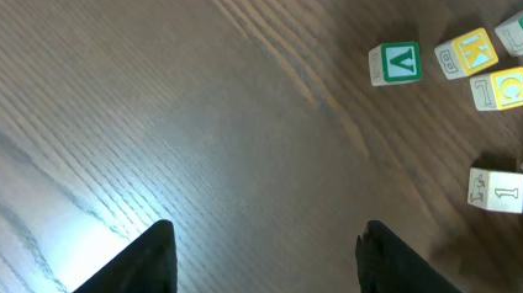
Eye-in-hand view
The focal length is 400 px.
(1) If this photo were rotated 90 degrees clockwise, would the cube near (394, 58) be above or below the yellow block near (474, 48)?
A: below
B: above
Solution: B: above
(2) Would it be a mistake to describe the yellow block near (474, 48) as being to the left of the cube near (394, 58) in this photo?
A: yes
B: no
Solution: A: yes
